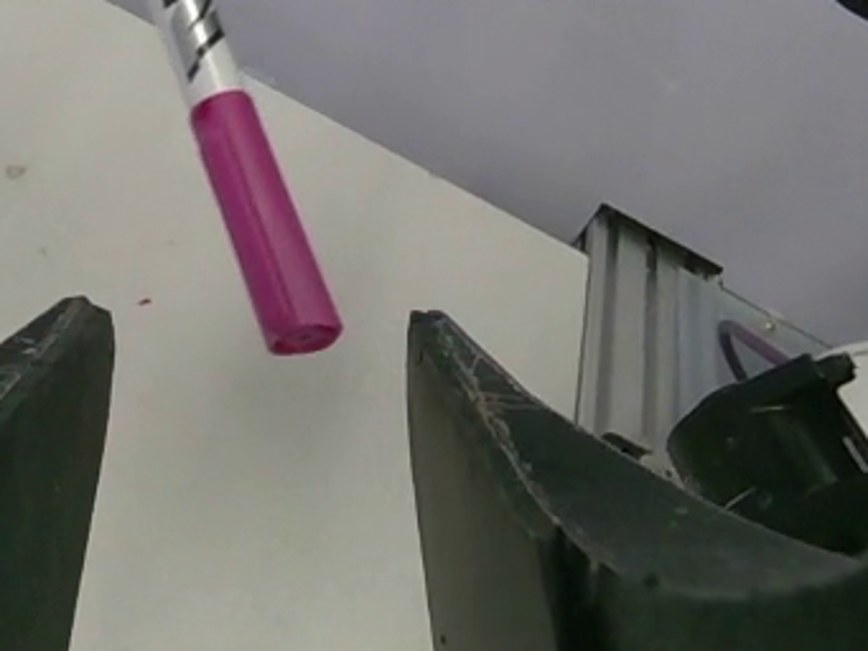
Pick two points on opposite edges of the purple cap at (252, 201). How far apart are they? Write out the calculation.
Actual size ≈ 4.3 cm
Edges: (212, 97), (311, 353)
Size in pixels = √((311 - 212)² + (353 - 97)²) = 274 px
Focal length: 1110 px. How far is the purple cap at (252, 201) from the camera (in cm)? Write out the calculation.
Depth = focal length · actual size / size in pixels = 1110 · 4.3 / 274 = 17.4 cm
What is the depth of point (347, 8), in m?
0.708
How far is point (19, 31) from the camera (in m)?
0.635
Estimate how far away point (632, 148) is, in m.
0.709
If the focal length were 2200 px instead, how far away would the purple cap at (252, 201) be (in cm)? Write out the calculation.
Depth = focal length · actual size / size in pixels = 2200 · 4.3 / 274 = 34.5 cm
